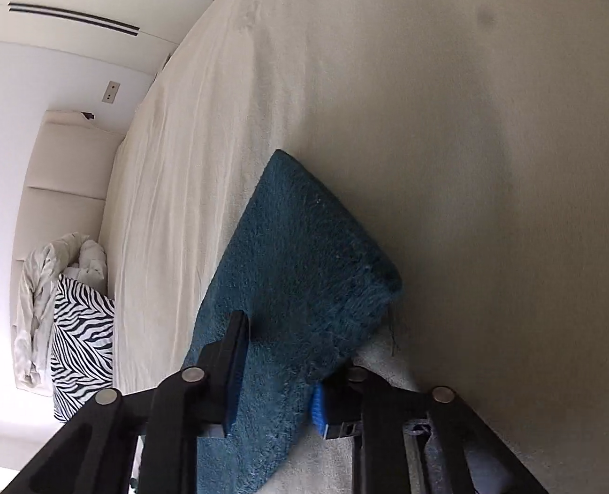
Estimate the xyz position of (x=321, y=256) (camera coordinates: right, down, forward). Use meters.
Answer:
(0.006, 0.004, 0.109)

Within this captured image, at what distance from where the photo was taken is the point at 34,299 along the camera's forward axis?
2.226ft

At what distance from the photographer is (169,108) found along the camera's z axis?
45.3 centimetres

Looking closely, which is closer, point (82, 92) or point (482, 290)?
point (482, 290)

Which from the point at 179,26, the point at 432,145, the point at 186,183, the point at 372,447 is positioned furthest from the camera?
the point at 179,26

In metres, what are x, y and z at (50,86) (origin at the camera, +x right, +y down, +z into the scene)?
(-1.691, -1.124, 1.170)

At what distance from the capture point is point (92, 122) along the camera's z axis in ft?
4.771

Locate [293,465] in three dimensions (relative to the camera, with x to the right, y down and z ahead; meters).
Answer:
(-0.002, 0.111, 0.117)

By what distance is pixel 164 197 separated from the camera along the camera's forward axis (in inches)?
13.40

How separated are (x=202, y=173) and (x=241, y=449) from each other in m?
0.218

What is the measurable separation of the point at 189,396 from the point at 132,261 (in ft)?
1.460

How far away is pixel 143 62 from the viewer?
1424mm

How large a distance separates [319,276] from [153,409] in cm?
7.3

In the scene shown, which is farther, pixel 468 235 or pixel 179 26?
pixel 179 26

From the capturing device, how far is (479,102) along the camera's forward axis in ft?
0.282

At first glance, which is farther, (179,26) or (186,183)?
(179,26)

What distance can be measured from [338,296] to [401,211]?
0.135 ft

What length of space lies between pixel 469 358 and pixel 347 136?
4.37 inches

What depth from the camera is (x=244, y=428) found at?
0.125 meters

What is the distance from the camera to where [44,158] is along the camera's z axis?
1215 millimetres

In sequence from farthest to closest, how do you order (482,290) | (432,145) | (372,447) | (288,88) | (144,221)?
(144,221) → (288,88) → (432,145) → (482,290) → (372,447)

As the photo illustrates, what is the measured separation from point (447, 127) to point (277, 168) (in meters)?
0.082

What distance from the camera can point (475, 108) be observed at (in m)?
0.087
